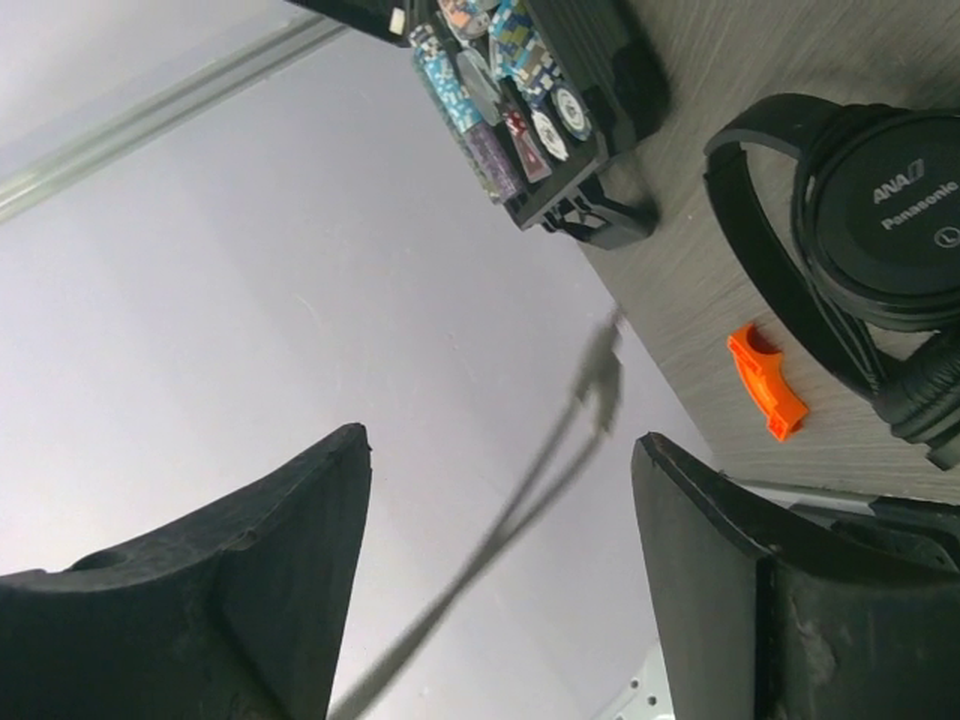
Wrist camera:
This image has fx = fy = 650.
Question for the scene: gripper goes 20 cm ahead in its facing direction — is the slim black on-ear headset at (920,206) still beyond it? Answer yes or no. no
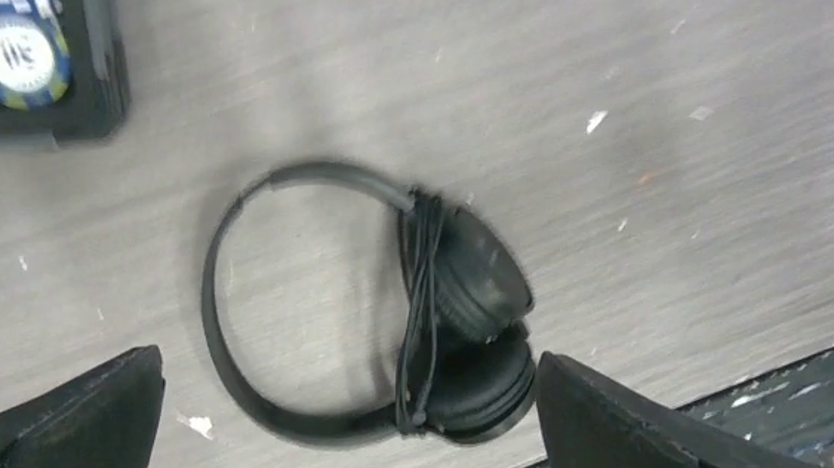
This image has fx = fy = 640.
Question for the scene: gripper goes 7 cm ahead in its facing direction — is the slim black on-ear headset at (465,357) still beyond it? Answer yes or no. yes
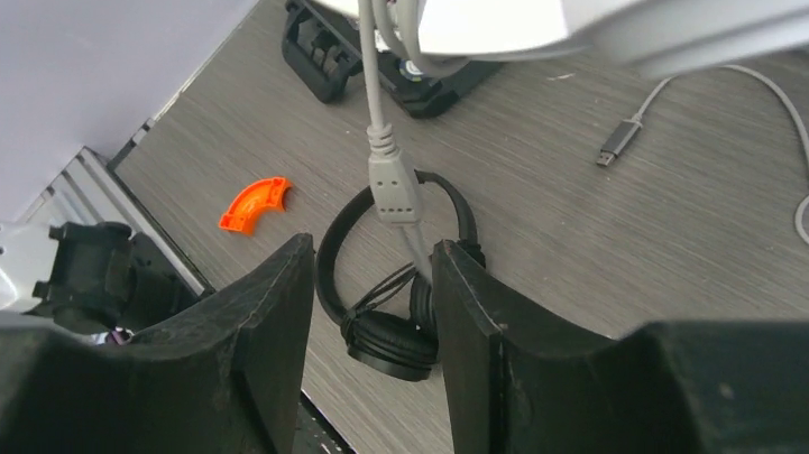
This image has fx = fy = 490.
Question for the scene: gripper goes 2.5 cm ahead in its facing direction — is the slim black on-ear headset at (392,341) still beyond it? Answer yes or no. yes
